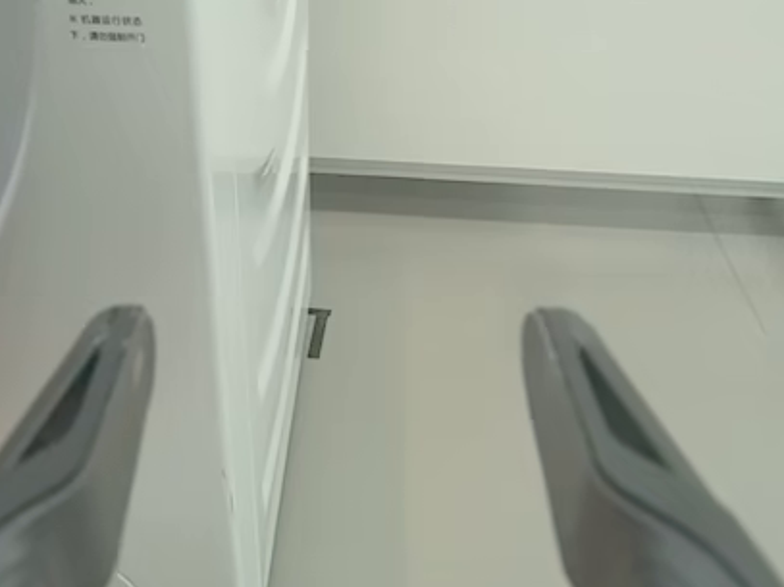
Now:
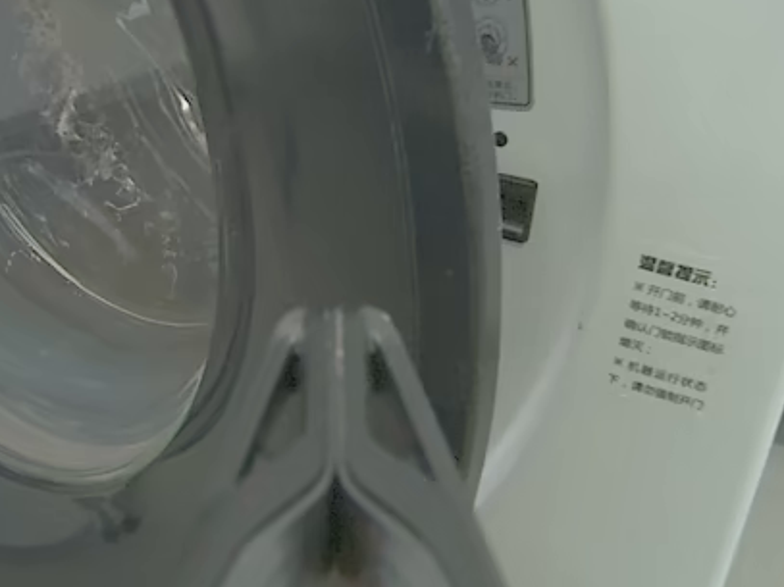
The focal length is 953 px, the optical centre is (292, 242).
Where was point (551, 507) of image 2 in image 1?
[69, 167]
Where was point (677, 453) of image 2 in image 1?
[140, 85]
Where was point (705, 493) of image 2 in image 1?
[171, 113]
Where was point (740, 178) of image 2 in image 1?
out of view
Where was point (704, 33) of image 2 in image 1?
out of view
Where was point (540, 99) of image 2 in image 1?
out of view
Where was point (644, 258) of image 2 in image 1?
out of view
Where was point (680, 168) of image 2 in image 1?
out of view
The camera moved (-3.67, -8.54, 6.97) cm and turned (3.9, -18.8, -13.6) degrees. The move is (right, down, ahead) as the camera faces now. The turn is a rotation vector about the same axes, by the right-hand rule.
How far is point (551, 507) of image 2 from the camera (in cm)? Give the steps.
Same point in image 1: (69, 167)
Lens distortion: small
With the camera's turn undone = (69, 167) rotated by (-3.9, 18.8, 13.6) degrees = (399, 220)
Disparity in y = 220 - 507 = -287 px
Pixels from centre = 220 - 242 = -22 px
Depth = (focal length * move down - pixels from centre * move ahead) / disparity = (953 * (-8.54) - (-22) * 6.97) / (-287) = (-8138.62 - (-153.34)) / (-287) = -7985.28 / (-287) = 27.8 cm
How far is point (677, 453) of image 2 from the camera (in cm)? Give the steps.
Same point in image 1: (140, 85)
Lens distortion: small
With the camera's turn undone = (140, 85) rotated by (-3.9, 18.8, 13.6) degrees = (486, 156)
Disparity in y = 156 - 453 = -297 px
Pixels from centre = 156 - 242 = -86 px
Depth = (focal length * move down - pixels from centre * move ahead) / disparity = (953 * (-8.54) - (-86) * 6.97) / (-297) = (-8138.62 - (-599.42)) / (-297) = -7539.2 / (-297) = 25.4 cm
